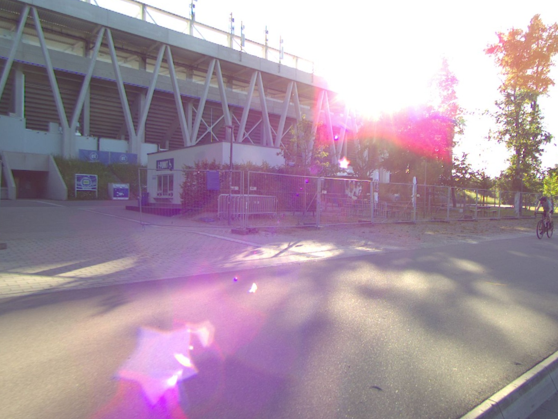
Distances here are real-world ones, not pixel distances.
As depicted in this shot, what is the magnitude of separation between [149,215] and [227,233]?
25.7 ft

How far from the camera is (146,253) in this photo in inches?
338

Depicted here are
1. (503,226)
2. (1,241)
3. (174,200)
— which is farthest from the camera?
(174,200)

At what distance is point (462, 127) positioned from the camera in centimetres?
4410

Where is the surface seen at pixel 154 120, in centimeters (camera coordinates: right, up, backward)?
(-2152, 1487, -7059)

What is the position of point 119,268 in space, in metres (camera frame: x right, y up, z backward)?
(-2.75, -0.98, -7.05)

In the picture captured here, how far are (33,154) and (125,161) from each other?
39.8 ft

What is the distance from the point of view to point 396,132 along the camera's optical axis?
40.8 meters

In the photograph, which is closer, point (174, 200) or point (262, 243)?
point (262, 243)

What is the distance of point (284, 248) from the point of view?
9.98m

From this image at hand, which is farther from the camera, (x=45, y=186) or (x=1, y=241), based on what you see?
(x=45, y=186)

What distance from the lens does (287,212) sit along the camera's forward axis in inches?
884

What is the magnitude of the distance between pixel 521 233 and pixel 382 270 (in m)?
12.0

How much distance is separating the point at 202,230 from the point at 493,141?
125 ft

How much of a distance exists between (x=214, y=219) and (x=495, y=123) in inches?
1463

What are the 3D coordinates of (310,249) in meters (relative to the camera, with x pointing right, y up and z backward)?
(0.77, -0.96, -9.96)

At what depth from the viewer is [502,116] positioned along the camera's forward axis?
40783 mm

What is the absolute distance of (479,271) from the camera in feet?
25.0

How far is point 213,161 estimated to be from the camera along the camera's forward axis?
22.4m

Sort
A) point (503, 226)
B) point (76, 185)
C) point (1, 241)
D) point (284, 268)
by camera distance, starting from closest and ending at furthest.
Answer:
point (284, 268) → point (1, 241) → point (503, 226) → point (76, 185)

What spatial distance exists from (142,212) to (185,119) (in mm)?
39246

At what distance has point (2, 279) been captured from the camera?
5.90m

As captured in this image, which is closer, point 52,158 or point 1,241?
point 1,241
